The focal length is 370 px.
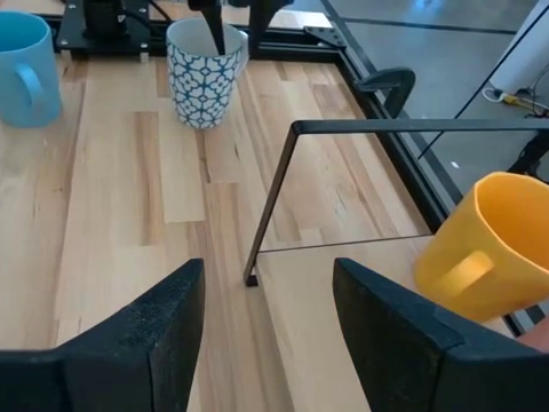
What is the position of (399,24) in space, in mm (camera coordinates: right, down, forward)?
(971, -1416, 2970)

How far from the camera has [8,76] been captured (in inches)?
13.49

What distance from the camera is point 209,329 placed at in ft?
1.008

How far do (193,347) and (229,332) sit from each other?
0.237m

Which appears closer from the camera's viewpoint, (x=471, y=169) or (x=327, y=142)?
(x=327, y=142)

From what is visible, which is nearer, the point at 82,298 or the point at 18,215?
the point at 82,298

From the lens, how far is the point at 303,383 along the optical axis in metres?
0.254

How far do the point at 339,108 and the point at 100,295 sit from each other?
41.4 centimetres

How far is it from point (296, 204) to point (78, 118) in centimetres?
28.3

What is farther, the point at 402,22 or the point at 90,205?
the point at 402,22

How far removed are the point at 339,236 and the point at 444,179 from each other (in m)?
1.703

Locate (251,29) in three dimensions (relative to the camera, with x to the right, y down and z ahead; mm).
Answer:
(-26, -188, 390)

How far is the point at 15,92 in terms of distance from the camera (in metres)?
0.358

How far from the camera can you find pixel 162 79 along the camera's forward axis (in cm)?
51.1

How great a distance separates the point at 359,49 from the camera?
2568 millimetres

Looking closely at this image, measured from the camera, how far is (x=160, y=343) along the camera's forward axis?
60 mm

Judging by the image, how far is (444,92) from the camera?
8.026 ft

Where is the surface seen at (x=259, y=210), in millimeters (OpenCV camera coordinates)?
(-18, 4, 401)

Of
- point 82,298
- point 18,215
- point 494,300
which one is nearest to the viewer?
point 494,300

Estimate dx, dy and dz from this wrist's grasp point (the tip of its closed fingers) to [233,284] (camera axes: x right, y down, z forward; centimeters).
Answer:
(-3.8, 5.3, 23.0)

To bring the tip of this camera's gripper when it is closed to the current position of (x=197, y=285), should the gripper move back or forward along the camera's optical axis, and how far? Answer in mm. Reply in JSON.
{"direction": "back", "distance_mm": 23}

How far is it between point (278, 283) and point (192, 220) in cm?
12.4

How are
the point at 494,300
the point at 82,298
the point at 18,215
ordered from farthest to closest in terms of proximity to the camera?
the point at 18,215, the point at 82,298, the point at 494,300

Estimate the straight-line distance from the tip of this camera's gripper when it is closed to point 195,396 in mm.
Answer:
214

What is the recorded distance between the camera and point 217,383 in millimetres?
282

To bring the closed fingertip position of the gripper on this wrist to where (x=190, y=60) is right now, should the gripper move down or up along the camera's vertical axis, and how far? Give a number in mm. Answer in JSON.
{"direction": "up", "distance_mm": 173}

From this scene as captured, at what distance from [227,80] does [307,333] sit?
28.4cm
